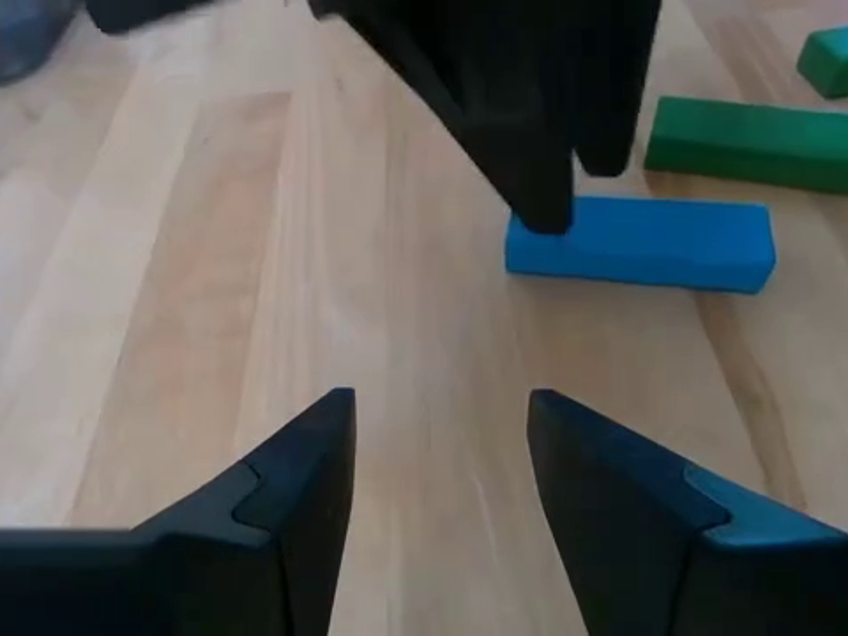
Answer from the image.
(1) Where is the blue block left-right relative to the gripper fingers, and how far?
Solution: It's 6.8 cm right.
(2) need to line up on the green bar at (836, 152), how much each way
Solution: Go 13.2 cm right and 4.5 cm up.
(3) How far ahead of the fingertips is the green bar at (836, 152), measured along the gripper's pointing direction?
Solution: Still 9.1 cm.
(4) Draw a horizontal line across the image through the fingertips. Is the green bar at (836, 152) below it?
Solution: No.
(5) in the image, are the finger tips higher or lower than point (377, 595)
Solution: In the image, the finger tips appear higher than point (377, 595).
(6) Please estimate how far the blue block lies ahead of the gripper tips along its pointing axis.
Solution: About 7.3 cm along the axis.
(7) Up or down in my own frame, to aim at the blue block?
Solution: It's up.
